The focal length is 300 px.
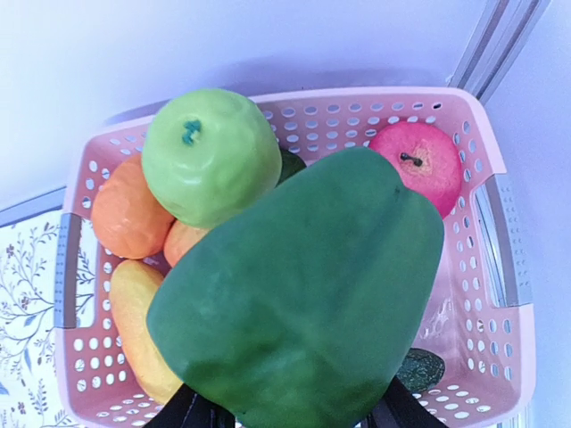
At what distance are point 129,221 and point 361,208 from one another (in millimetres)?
155

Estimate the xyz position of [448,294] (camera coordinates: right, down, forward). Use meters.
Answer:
(0.126, 0.064, 0.210)

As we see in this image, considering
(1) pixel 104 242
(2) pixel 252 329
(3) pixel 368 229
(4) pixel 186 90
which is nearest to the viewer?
(2) pixel 252 329

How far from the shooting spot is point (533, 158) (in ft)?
0.631

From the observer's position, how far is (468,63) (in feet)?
0.701

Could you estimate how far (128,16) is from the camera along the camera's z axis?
0.142 meters

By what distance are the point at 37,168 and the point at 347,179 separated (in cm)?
33.0

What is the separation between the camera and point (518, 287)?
132mm

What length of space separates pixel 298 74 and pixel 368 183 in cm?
17.0

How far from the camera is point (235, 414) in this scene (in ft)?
0.202

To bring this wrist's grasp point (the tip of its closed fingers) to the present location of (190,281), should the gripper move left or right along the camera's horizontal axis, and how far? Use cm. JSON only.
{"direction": "left", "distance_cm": 2.3}

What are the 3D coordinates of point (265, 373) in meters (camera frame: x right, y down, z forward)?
(-0.005, 0.035, 0.061)

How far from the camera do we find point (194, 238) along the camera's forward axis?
0.611 feet

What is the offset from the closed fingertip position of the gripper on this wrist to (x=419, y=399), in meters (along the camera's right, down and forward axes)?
(0.085, 0.069, 0.066)

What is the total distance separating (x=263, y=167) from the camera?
0.146 metres

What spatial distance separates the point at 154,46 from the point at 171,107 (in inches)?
3.00

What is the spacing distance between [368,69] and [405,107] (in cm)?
7.2

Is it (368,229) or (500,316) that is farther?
(500,316)

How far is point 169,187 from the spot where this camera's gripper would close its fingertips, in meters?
0.094

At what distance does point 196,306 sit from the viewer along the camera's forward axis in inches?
2.47

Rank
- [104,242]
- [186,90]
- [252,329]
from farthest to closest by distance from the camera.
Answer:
[186,90], [104,242], [252,329]

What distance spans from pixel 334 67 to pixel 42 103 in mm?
241

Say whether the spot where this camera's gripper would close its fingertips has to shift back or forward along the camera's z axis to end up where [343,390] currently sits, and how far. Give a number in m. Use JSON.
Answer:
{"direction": "back", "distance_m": 0.032}

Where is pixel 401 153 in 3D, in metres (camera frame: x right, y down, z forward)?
(0.071, -0.036, 0.176)

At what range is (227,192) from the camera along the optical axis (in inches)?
5.45

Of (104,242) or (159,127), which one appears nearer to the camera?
(159,127)
